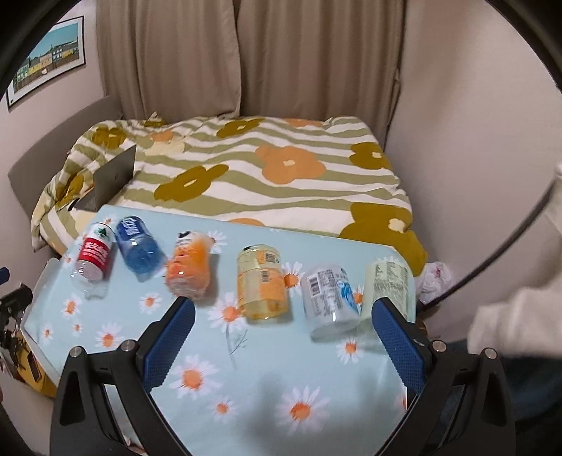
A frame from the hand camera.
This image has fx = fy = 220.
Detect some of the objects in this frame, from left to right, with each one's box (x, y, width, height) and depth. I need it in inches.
gray laptop: [74, 145, 62, 67], 26.9 in
blue bottle: [115, 216, 50, 64], 10.9 in
orange bottle: [165, 232, 48, 67], 9.6 in
clear plastic bottle: [300, 264, 61, 75], 8.6 in

